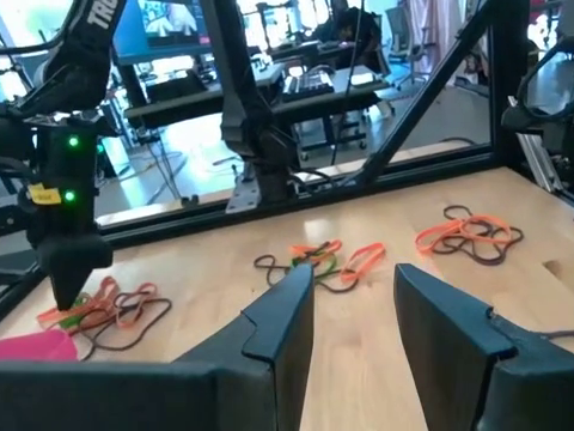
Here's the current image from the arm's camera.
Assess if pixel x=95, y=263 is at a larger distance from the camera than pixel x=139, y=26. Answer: No
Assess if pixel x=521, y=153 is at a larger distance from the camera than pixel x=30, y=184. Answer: Yes
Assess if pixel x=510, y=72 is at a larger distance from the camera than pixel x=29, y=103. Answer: Yes
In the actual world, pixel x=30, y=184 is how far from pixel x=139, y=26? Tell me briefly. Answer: Close to 0.94 m.
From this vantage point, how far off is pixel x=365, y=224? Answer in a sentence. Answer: It's about 0.52 m away.
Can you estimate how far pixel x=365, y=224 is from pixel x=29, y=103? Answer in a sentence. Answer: It comes to 0.39 m.
